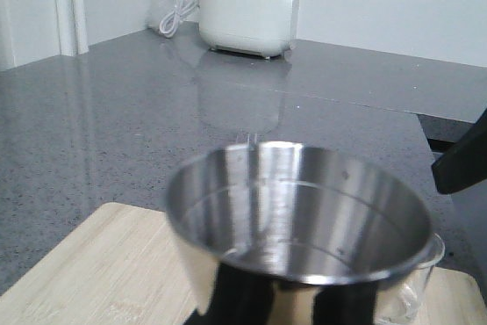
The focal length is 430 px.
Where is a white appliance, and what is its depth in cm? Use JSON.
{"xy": [252, 26], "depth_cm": 90.4}
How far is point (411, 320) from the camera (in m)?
0.253
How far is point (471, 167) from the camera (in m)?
0.258
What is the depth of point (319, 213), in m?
0.112
